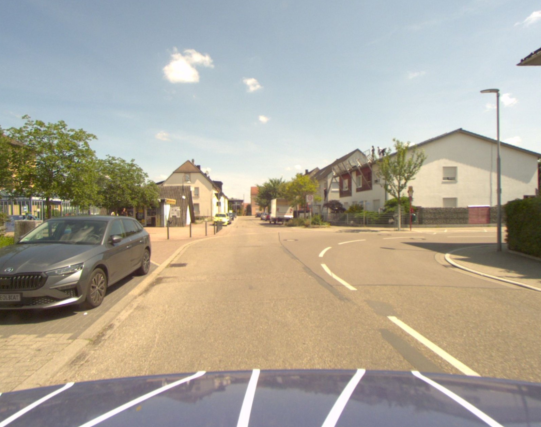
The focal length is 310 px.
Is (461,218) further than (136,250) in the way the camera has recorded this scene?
Yes

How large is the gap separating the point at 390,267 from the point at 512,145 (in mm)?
28314

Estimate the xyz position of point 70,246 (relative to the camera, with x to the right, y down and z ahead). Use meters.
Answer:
(-4.18, 0.69, 6.25)

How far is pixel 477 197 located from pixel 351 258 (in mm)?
24895

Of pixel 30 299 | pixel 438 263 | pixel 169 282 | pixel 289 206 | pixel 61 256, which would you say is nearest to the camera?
pixel 30 299

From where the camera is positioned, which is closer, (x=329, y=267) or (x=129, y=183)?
(x=329, y=267)

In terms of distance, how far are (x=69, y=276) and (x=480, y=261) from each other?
38.8 ft

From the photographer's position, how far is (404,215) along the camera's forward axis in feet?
88.3

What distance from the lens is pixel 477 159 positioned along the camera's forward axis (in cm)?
2943

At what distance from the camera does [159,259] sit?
1060 cm

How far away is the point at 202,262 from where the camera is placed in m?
9.89

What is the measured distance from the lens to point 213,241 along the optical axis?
54.1ft

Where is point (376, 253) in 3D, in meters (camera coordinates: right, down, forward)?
(4.05, 1.56, 12.18)

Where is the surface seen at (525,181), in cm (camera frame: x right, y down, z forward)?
(2351, -296, 2988)

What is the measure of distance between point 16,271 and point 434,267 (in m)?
10.4

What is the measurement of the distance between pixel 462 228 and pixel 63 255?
27.8 m

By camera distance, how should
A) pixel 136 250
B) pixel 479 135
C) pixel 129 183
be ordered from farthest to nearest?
pixel 479 135, pixel 129 183, pixel 136 250

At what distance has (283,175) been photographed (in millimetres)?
64704

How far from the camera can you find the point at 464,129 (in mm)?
29000

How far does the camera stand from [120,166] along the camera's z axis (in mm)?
22083

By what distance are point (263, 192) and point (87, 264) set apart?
5811cm

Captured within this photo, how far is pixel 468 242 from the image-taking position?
16681 millimetres
